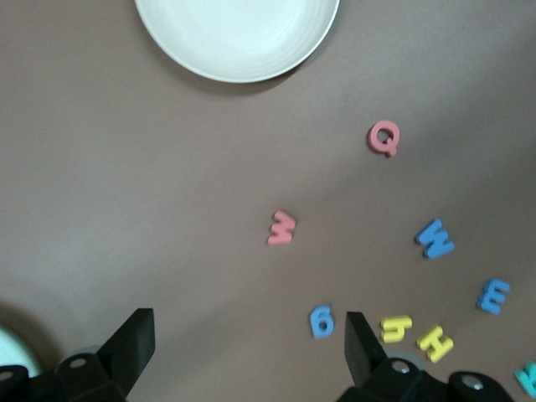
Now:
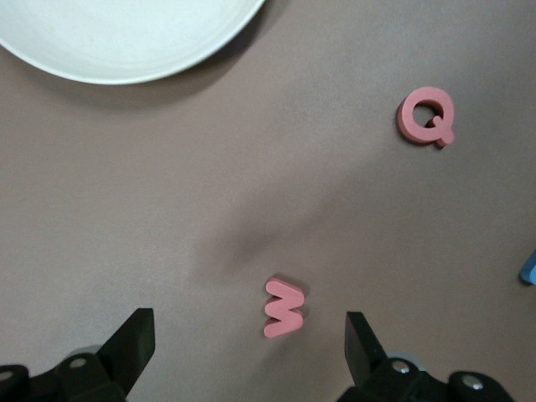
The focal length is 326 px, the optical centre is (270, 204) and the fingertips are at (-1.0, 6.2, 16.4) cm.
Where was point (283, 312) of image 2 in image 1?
[281, 232]
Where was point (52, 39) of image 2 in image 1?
[178, 39]
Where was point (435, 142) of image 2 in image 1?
[386, 153]
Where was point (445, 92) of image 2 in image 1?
[396, 125]
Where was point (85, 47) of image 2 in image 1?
[197, 50]
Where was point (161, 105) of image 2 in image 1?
[232, 95]
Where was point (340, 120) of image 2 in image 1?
[336, 129]
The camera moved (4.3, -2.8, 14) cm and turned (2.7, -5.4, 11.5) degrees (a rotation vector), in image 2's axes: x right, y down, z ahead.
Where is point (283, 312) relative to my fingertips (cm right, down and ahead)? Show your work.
Same point in image 1: (281, 232)
Lens distortion: small
Corrected for the turn = (281, 232) rotated by (-2.7, 5.4, -11.5) degrees = (319, 242)
Parallax in y = 242 - 312 = -70 px
Pixels from centre = 242 - 204 = 38 px
Depth = (focal length * move down - pixels from centre * move ahead) / parallax = (326 * (-2.8) - 38 * 14) / (-70) = (-912.8 - 532) / (-70) = -1444.8 / (-70) = 20.6 cm
Right of the camera = (x - centre x) * depth / focal length = (283 - 270) * 20.6 / 326 = 0.8 cm
Down from the camera = (y - centre y) * depth / focal length = (312 - 204) * 20.6 / 326 = 6.8 cm
From the fingertips = (right, down, depth) - fingertips = (0.8, 6.8, 20.6) - (-1.0, 6.2, 16.4) = (1.8, 0.6, 4.2) cm
Between the fingers? no
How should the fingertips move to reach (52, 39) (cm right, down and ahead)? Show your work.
Same point in image 1: (178, 39)
Lens distortion: small
Corrected for the turn = (178, 39) rotated by (-2.7, 5.4, -11.5) degrees = (184, 79)
Parallax in x = 184 - 52 = 132 px
Pixels from centre = 184 - 270 = -86 px
Depth = (focal length * move right - pixels from centre * move ahead) / parallax = (326 * 4.3 - (-86) * 14) / 132 = (1401.8 - (-1204)) / 132 = 2605.8 / 132 = 19.7 cm
Right of the camera: about -13.4 cm
Down from the camera: about -10.1 cm
From the fingertips = (right, down, depth) - fingertips = (-13.4, -10.1, 19.7) - (-1.0, 6.2, 16.4) = (-12.4, -16.3, 3.3) cm
Between the fingers? no
